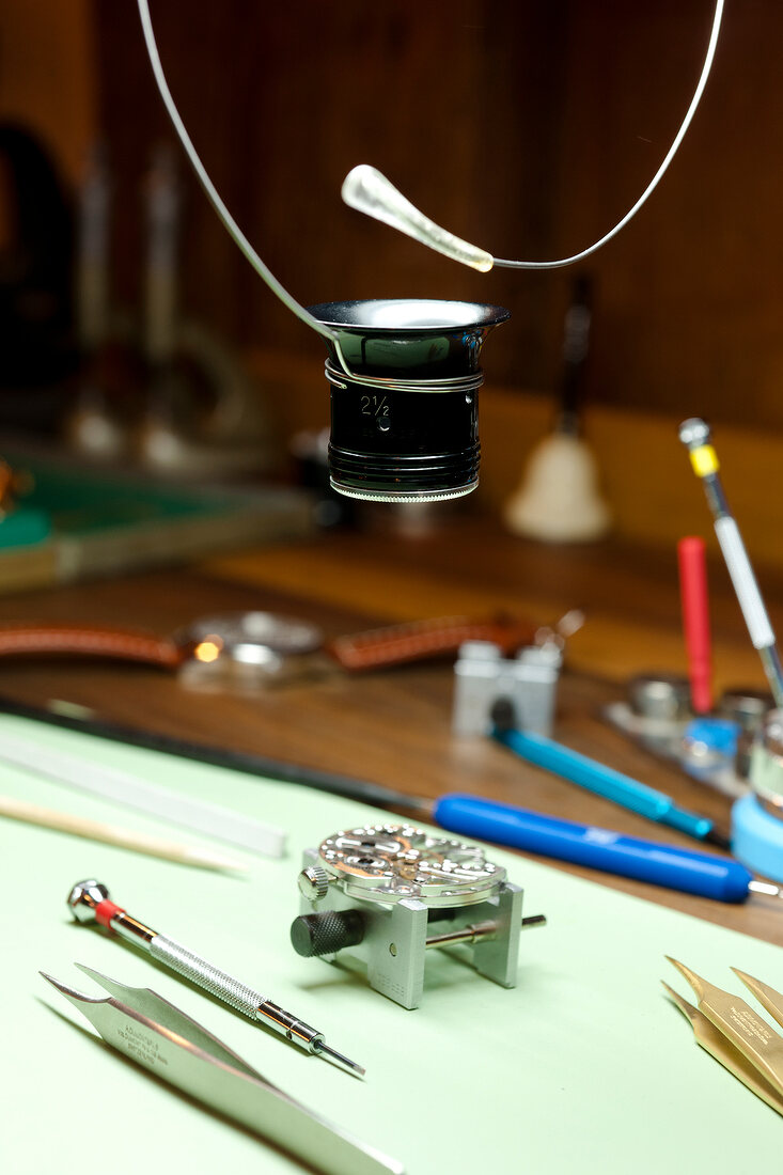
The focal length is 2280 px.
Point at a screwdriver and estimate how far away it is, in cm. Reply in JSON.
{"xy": [599, 848], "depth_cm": 43.8}
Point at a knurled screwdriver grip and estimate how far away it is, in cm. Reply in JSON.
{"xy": [198, 971], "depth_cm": 38.1}
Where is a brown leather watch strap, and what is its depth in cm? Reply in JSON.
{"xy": [425, 639], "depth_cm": 57.9}
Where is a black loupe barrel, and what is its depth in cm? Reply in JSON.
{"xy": [405, 397], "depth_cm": 36.9}
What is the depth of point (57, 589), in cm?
67.3
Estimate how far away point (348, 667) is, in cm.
57.0
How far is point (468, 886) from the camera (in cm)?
38.0
